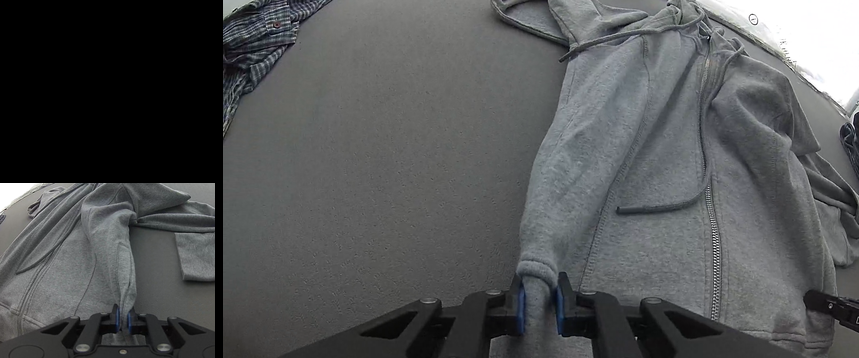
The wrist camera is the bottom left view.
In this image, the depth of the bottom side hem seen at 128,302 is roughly 0.12 m.
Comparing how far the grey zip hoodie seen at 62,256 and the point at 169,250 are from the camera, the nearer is the point at 169,250.
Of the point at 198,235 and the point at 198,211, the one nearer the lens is the point at 198,235.
